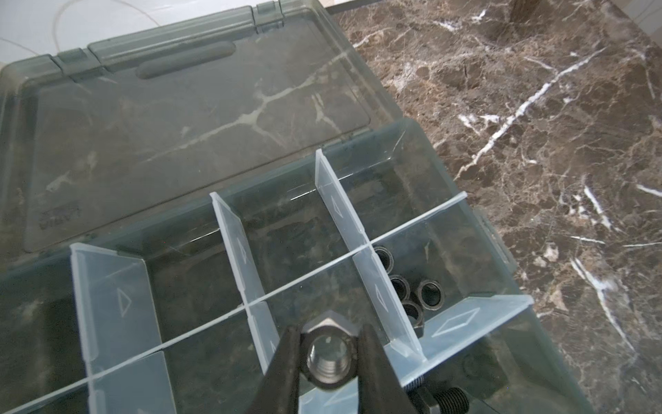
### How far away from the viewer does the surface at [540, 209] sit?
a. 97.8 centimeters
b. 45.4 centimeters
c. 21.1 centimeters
c. 21.1 centimeters

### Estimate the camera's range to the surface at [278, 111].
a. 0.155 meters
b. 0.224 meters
b. 0.224 meters

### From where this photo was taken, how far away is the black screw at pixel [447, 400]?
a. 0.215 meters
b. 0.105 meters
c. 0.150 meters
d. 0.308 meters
c. 0.150 meters

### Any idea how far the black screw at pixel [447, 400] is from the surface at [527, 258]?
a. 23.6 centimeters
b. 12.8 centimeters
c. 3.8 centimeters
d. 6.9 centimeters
b. 12.8 centimeters

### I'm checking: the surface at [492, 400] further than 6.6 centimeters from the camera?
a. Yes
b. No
a. Yes

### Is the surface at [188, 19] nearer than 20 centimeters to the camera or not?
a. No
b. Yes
a. No

